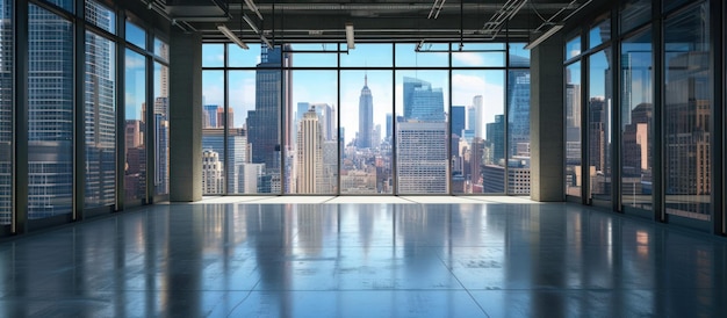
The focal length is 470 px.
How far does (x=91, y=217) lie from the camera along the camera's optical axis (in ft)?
31.1

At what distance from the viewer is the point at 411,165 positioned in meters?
14.5

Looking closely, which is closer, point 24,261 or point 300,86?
point 24,261

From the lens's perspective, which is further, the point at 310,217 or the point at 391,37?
the point at 391,37

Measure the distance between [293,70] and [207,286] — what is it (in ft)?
35.7

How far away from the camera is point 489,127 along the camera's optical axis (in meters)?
14.6

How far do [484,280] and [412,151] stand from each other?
10118mm

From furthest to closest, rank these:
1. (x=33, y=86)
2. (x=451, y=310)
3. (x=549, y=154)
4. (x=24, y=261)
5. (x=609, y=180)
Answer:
(x=549, y=154) > (x=609, y=180) > (x=33, y=86) > (x=24, y=261) > (x=451, y=310)

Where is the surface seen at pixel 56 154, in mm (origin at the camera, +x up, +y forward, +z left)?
(71, 8344, 5398)

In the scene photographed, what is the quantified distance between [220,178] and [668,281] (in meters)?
12.4

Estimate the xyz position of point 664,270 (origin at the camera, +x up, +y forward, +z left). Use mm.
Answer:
(-1168, 4949, -3141)

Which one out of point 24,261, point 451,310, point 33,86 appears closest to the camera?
point 451,310

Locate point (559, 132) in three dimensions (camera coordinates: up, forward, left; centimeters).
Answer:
(71, 1290, -532)

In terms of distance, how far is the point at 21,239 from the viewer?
7.14 metres

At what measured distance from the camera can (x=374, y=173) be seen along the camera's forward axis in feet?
47.8

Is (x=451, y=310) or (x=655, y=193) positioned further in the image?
(x=655, y=193)

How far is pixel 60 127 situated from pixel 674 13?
11.0 m

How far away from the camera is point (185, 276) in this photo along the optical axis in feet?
15.4

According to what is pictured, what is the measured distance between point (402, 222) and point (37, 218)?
242 inches

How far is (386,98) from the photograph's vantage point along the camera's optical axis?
14.5 metres

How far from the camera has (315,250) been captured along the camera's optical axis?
238 inches

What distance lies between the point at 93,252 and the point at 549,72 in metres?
11.5

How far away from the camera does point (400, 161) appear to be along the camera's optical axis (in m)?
14.5
